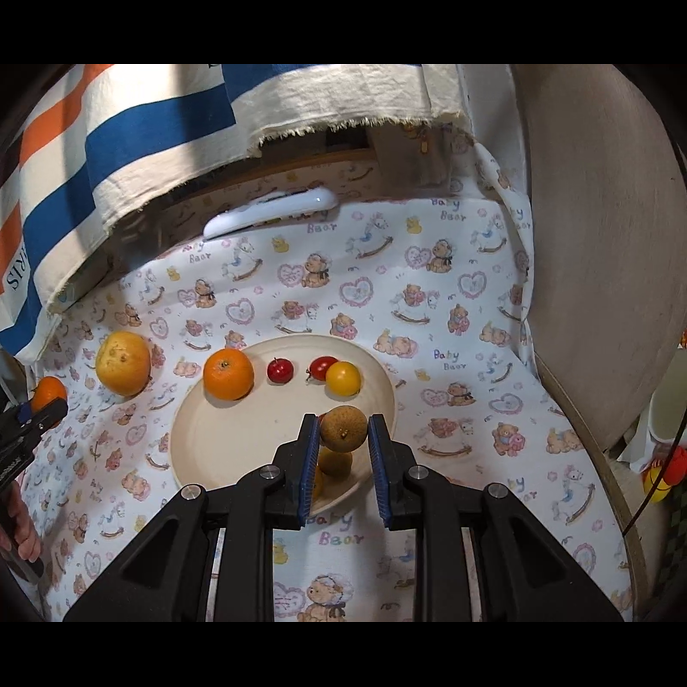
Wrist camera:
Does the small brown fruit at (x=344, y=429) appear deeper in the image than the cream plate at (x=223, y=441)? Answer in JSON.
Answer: {"value": false}
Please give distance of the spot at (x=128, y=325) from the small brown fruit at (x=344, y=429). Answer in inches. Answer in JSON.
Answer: {"value_in": 14.0}
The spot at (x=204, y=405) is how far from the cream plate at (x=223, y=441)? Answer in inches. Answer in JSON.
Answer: {"value_in": 2.0}
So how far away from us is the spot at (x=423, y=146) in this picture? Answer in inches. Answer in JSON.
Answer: {"value_in": 7.2}
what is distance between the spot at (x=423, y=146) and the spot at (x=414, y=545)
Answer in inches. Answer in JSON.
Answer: {"value_in": 12.6}
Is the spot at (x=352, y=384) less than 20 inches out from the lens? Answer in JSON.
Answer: {"value": true}
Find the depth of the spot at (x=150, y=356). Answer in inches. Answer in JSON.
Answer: {"value_in": 11.4}
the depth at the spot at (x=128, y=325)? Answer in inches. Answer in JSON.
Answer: {"value_in": 11.1}
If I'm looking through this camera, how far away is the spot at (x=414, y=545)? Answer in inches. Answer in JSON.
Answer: {"value_in": 5.0}
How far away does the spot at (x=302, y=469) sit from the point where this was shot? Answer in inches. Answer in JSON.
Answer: {"value_in": 3.2}
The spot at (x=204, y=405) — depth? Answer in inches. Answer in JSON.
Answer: {"value_in": 9.0}
